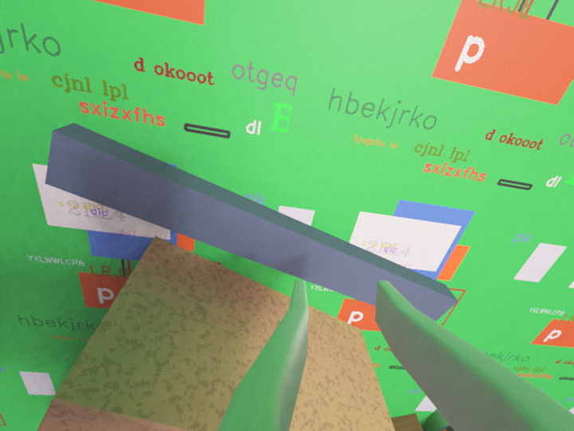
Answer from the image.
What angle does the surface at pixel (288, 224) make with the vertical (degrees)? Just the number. 1
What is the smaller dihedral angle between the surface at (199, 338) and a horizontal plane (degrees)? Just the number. 90
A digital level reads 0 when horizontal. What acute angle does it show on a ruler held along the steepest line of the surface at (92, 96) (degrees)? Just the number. 0
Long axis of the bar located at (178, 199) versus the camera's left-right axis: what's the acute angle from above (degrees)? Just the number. 28
